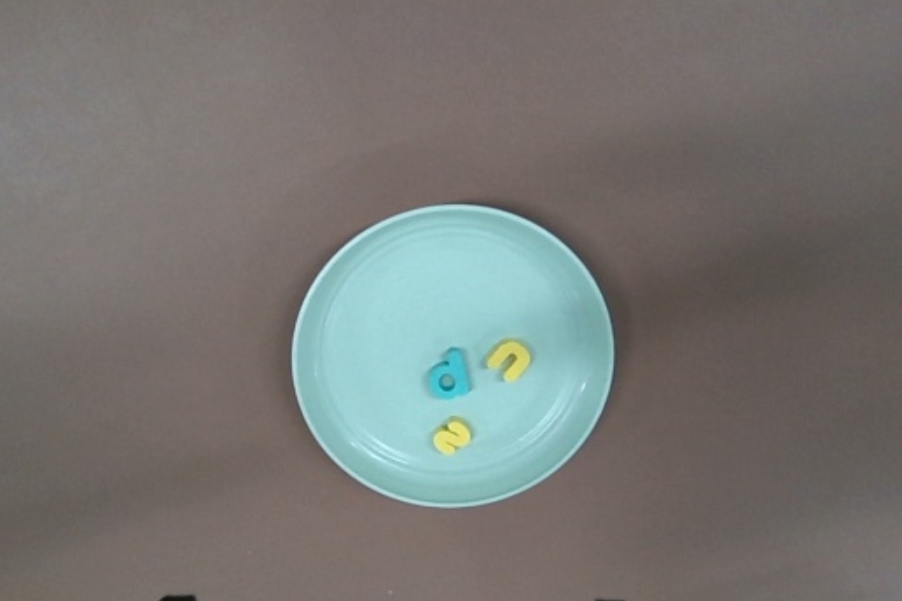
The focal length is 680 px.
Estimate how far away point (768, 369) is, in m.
0.451
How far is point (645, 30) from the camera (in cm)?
37.6
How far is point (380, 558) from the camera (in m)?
0.496
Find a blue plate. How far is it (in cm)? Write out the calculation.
Location: (436, 280)
Endpoints: (292, 355), (614, 355)
Span in the image = 614 - 292 = 322 px
True span ~ 19.6 cm
Depth = focal length * true span / span in the image = 680 * 19.6 / 322 = 41.4 cm
